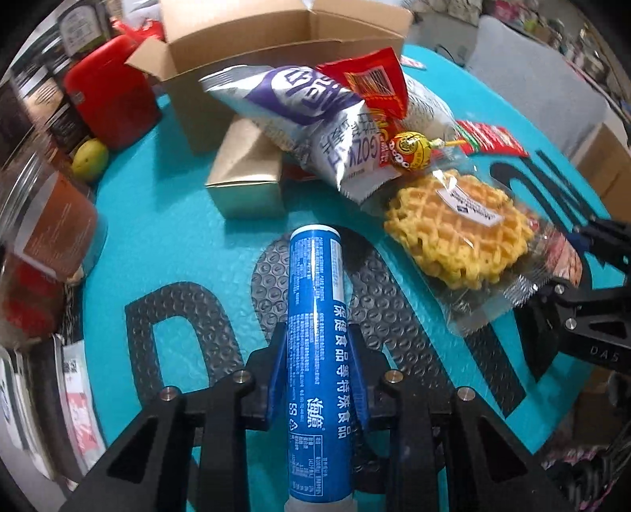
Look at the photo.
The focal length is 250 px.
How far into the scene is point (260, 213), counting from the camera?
approximately 15.6 cm
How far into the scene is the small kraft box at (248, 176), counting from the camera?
approximately 13.2 cm
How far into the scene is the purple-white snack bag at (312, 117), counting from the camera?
approximately 11.3 cm
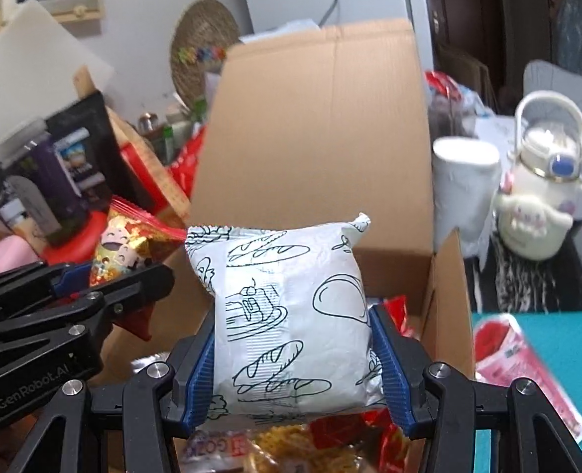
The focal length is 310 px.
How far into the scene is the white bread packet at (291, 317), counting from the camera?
approximately 9.5 cm
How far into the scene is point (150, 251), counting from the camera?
approximately 14.8 cm
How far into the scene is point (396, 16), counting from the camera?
approximately 61.6 cm
